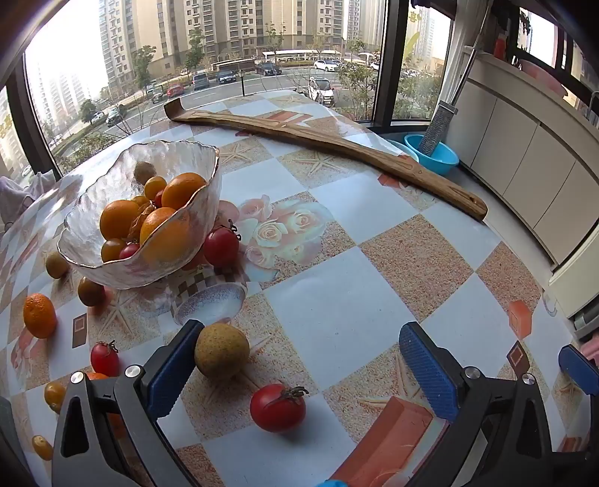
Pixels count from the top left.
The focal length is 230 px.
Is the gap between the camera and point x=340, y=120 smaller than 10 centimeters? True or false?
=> false
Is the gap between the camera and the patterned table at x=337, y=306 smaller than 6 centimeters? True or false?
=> false
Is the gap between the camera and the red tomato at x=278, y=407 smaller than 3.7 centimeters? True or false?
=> false
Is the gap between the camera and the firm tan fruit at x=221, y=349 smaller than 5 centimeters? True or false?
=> false
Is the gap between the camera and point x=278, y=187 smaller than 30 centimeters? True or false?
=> true
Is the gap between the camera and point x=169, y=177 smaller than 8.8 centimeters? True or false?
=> false
